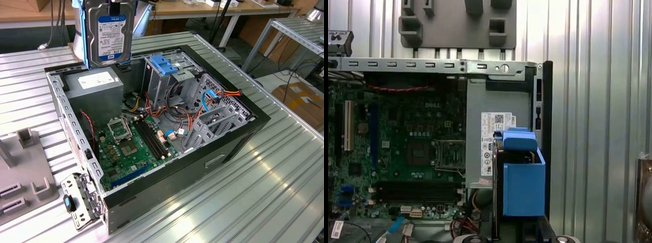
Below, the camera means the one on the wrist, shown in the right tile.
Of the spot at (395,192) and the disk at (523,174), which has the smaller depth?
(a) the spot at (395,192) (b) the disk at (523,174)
b
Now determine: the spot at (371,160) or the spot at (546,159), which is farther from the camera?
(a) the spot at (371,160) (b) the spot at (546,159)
a
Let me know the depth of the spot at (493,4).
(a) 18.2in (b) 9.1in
a
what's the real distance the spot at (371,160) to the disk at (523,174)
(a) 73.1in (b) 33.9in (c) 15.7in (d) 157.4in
c
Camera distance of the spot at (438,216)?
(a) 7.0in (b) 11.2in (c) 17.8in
c
